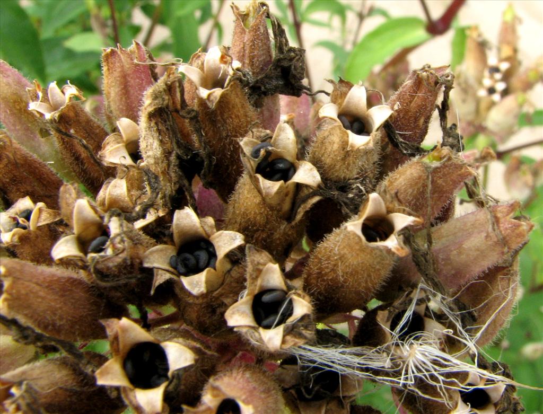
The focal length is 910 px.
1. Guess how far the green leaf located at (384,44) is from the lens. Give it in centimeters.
Maybe 12.6 cm.
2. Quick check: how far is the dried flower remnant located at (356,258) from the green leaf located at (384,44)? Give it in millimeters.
That's roughly 63 mm.
